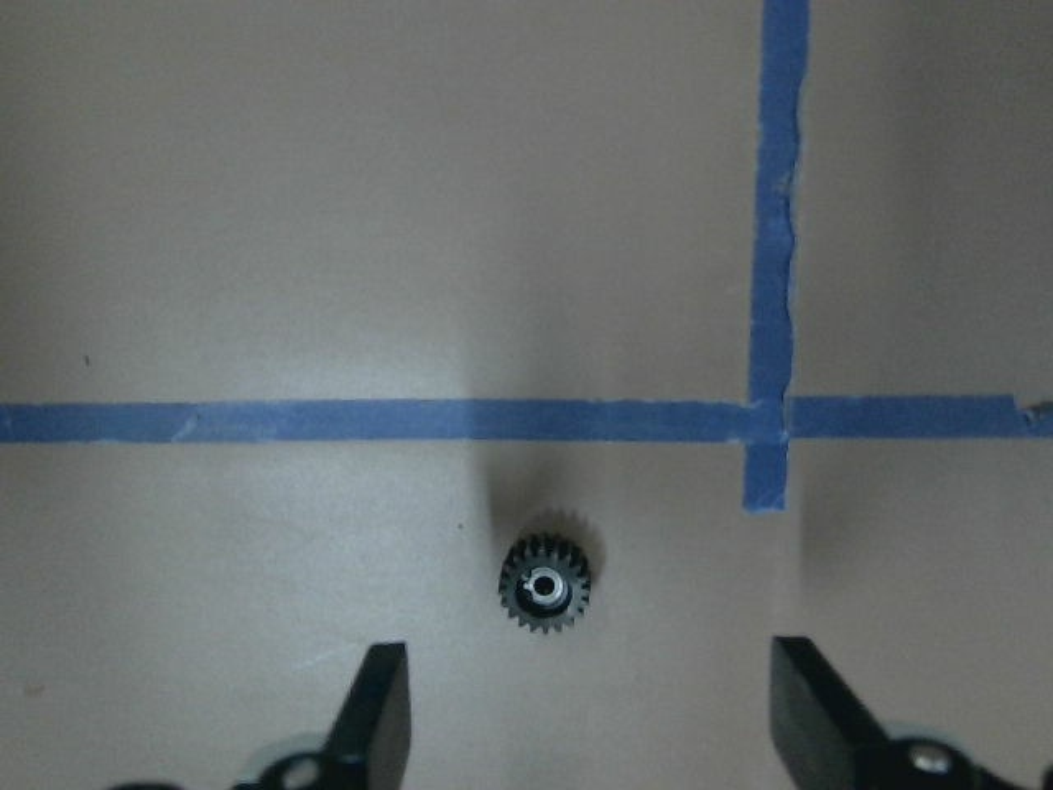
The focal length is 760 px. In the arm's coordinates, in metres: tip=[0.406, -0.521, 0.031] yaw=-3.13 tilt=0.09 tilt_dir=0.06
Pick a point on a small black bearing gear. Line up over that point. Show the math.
Small black bearing gear: pixel (547, 583)
Going straight down, the gripper lands at: (589, 621)
Offset right in the image ~ -0.011 m
Offset up in the image ~ 0.012 m
Image right, in the arm's axes = (cos(yaw), sin(yaw)) = (cos(-3.13), sin(-3.13)) = (-1.000, -0.012)
Image up, in the arm's axes = (-sin(yaw), cos(yaw)) = (0.012, -1.000)
Move = offset right * image right + offset up * image up = -0.011 * (-1.000, -0.012) + 0.012 * (0.012, -1.000) = (0.011, -0.012) m
Goal = tip + move = (0.406, -0.521) + (0.011, -0.012) = (0.417, -0.533) m
Distance to move = sqrt(0.011**2 + (-0.012)**2) = 0.016 m
Lined up to begin with (within 0.02 m)? 0.016 < 0.02, so yes
